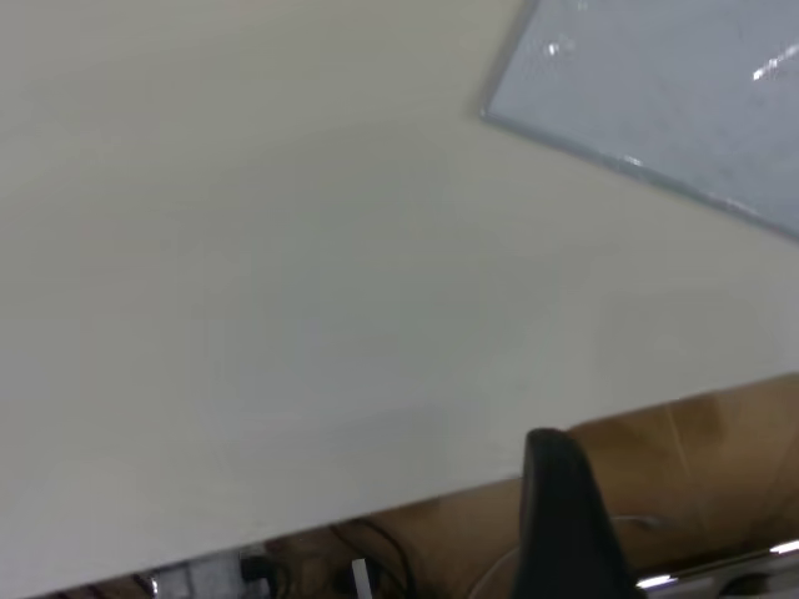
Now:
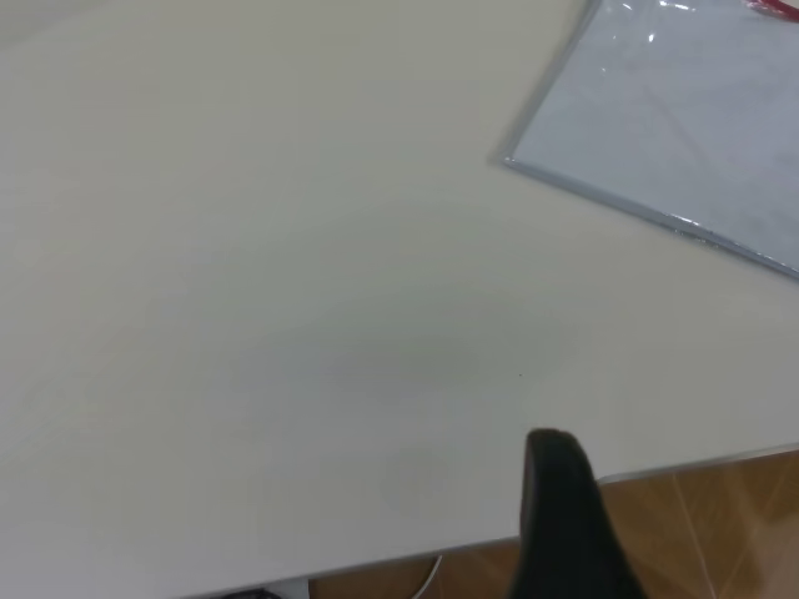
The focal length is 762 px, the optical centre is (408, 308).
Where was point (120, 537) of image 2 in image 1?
[155, 507]
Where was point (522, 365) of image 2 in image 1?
[506, 325]
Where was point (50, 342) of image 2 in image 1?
[60, 329]
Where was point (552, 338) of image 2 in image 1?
[533, 297]
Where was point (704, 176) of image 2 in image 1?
[676, 121]
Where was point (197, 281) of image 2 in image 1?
[192, 259]
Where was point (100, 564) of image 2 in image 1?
[141, 532]
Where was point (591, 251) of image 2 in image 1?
[567, 207]
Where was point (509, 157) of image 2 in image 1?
[485, 111]
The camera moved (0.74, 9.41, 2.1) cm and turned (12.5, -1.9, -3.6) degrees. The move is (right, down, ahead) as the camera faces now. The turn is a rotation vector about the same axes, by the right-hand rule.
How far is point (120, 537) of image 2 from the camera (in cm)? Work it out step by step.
Match in image 1: (155, 507)
Lens distortion: small
Without the rotation = (155, 507) rotated by (-12.5, 1.9, 3.6) degrees = (145, 677)
Disparity in y = 677 - 537 = 140 px
Pixels from centre = 677 - 308 = 369 px
Depth = (focal length * move down - pixels from centre * move ahead) / disparity = (762 * 9.41 - 369 * 2.1) / 140 = (7170.42 - 774.9) / 140 = 6395.52 / 140 = 45.7 cm
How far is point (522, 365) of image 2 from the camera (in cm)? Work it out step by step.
Match in image 1: (506, 325)
Lens distortion: small
Without the rotation = (506, 325) rotated by (-12.5, 1.9, 3.6) degrees = (529, 503)
Disparity in y = 503 - 365 = 138 px
Pixels from centre = 503 - 308 = 195 px
Depth = (focal length * move down - pixels from centre * move ahead) / disparity = (762 * 9.41 - 195 * 2.1) / 138 = (7170.42 - 409.5) / 138 = 6760.92 / 138 = 49.0 cm
